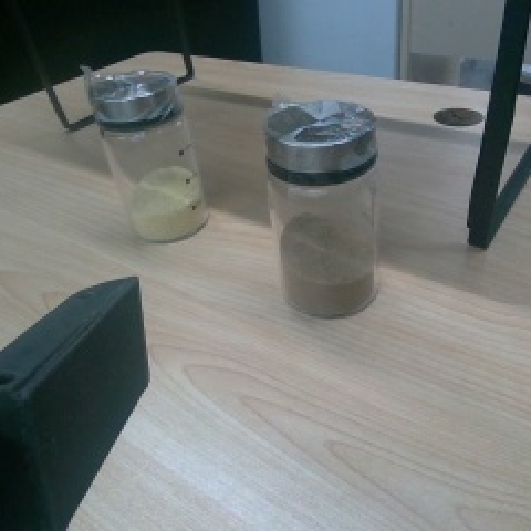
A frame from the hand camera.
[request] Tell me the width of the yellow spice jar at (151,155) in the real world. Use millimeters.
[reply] 66 millimeters or so.
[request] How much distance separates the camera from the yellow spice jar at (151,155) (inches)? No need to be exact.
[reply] That's 14 inches.
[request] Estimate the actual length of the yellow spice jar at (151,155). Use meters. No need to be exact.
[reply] Approximately 0.13 meters.
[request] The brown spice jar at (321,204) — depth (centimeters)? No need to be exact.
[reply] 28 centimeters or so.
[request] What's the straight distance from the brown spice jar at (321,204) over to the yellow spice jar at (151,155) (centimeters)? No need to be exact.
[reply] Best guess: 16 centimeters.
